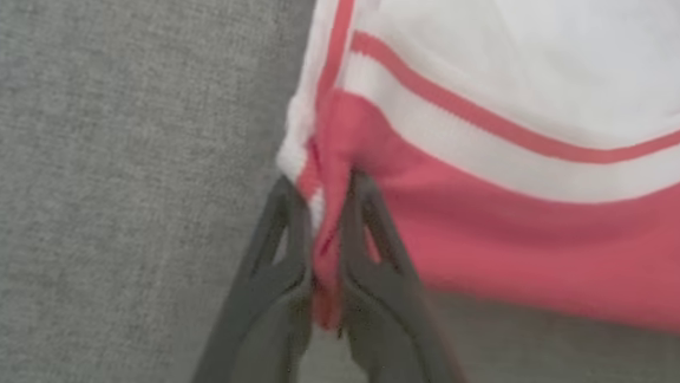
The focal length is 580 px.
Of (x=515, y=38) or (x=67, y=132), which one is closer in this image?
(x=67, y=132)

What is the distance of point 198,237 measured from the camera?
0.419ft

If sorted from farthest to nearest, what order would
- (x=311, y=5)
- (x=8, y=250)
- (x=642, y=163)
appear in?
1. (x=642, y=163)
2. (x=311, y=5)
3. (x=8, y=250)

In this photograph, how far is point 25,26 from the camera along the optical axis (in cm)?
11.8

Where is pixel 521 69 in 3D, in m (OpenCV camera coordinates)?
(0.049, -0.033, 0.154)

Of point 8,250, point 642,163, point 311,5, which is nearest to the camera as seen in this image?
point 8,250

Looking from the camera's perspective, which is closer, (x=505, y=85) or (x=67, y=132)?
(x=67, y=132)

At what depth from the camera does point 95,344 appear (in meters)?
0.119

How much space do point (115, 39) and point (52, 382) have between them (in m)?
0.072

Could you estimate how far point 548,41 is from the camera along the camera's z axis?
16.2 centimetres

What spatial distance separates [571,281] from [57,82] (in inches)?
5.22

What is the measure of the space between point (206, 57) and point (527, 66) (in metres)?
0.085

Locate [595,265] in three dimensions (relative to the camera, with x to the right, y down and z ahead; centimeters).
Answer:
(6.8, 1.9, 15.8)

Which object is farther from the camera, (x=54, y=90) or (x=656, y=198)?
(x=656, y=198)

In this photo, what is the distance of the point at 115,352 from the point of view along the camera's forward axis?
120 millimetres

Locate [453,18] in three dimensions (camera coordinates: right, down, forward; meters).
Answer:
(0.029, -0.044, 0.143)

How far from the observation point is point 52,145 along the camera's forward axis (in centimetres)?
11.8

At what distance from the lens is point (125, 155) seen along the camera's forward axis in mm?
123

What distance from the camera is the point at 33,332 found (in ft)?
0.375

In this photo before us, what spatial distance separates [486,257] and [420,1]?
0.209 feet

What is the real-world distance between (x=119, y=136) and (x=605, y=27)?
0.468 ft

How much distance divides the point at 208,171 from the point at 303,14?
0.047 meters

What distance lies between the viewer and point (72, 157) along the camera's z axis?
11.9 centimetres
